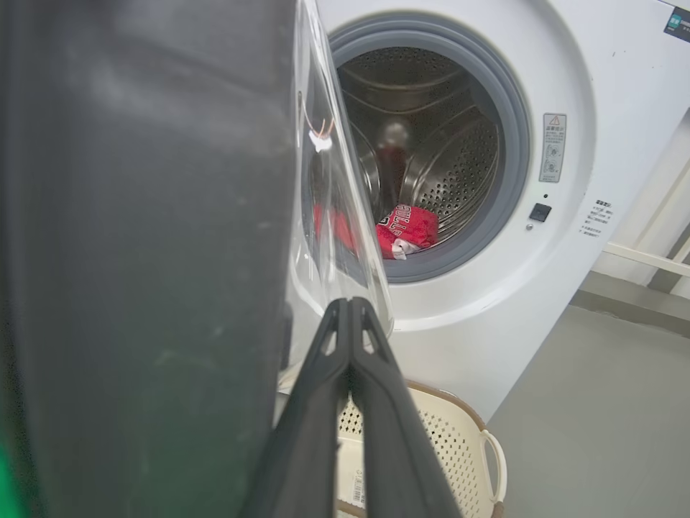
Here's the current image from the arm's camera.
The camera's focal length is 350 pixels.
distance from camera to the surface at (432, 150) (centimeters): 79.3
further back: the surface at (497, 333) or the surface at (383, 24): surface at (497, 333)
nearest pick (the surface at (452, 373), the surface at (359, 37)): surface at (359, 37)
